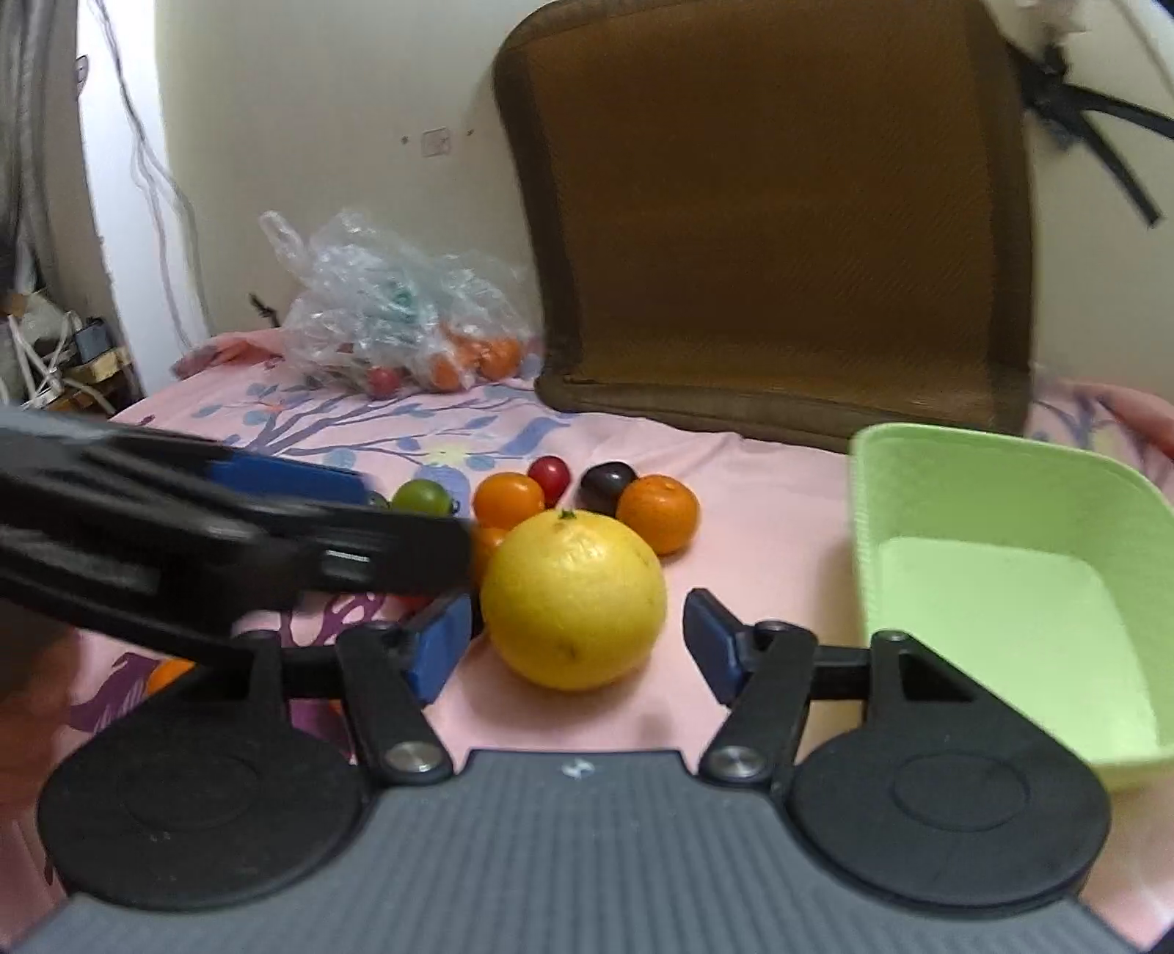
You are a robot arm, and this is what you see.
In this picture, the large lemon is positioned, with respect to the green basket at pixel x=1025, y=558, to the left.
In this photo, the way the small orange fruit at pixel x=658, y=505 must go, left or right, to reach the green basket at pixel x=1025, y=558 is right.
